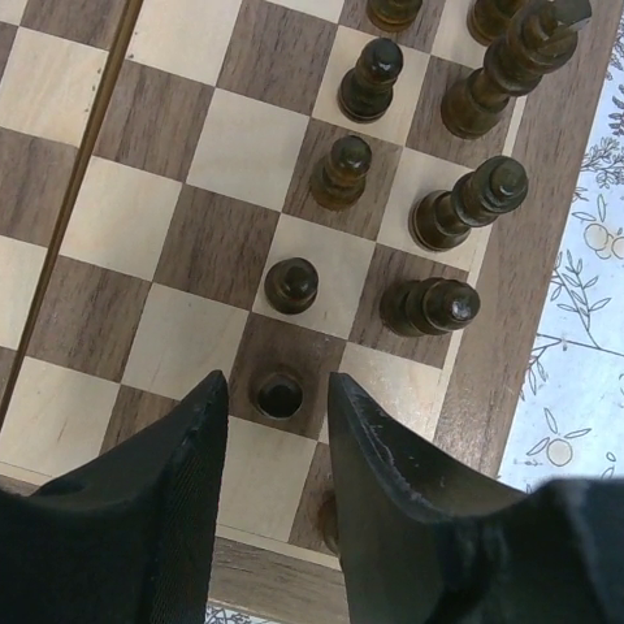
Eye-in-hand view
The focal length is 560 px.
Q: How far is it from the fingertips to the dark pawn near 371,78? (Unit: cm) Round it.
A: 8
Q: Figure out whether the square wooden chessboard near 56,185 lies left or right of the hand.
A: left
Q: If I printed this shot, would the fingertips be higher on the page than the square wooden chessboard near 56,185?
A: no
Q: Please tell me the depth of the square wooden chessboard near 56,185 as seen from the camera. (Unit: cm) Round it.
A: 16
